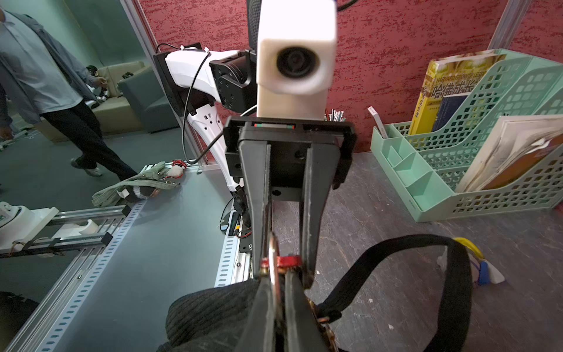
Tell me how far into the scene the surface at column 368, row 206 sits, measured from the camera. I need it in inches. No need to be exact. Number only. 23
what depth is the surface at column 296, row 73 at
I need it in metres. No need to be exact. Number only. 0.09
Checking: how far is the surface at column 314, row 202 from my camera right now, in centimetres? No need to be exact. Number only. 12
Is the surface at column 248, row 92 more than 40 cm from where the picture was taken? no
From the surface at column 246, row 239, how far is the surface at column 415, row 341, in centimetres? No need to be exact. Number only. 40
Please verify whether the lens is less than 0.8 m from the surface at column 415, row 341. yes
